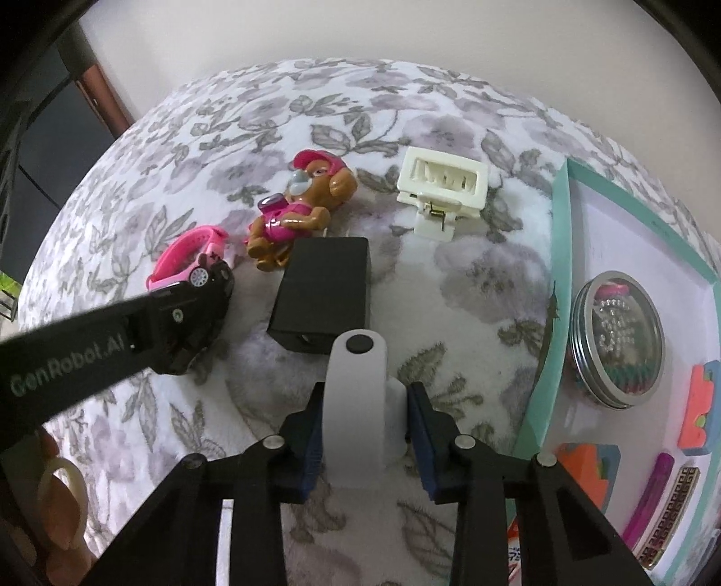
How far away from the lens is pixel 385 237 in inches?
6.14

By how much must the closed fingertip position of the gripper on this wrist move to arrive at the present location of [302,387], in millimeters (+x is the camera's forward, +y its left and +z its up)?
(1, 32, 2)

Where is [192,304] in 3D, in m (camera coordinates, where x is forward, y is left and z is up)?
(0.122, 0.088, 0.007)

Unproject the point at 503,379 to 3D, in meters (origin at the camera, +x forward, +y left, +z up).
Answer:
(0.123, -0.068, -0.031)

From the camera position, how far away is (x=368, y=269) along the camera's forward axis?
127mm

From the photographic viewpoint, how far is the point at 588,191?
145mm

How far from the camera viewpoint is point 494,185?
0.165 metres

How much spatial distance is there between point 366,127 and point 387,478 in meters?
0.253

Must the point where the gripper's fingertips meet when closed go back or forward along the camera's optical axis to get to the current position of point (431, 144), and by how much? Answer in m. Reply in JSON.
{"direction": "forward", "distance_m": 0.055}

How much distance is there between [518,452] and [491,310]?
0.074 metres

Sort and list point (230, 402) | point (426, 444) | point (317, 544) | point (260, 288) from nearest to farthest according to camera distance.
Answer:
point (426, 444), point (317, 544), point (230, 402), point (260, 288)

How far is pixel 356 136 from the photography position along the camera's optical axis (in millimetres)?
195

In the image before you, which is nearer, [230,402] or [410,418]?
[410,418]

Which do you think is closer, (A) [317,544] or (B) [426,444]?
(B) [426,444]

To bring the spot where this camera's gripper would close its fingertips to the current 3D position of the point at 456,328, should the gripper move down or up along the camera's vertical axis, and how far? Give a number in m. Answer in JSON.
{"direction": "up", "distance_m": 0.031}

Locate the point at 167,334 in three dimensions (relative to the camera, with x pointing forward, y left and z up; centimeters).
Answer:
(11.5, 10.1, -0.9)

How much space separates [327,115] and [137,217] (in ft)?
0.710

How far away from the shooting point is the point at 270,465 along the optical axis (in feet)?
0.227

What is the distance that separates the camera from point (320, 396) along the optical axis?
0.335 ft

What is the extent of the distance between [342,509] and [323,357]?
77mm

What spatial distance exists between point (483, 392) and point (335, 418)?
0.078 m

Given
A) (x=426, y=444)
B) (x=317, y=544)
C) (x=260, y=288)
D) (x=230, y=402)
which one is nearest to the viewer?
(x=426, y=444)

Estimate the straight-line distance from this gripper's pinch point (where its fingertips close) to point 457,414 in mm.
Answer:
44

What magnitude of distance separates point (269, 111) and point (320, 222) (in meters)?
0.228

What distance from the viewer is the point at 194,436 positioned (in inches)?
4.91

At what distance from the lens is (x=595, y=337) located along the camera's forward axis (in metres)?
0.096
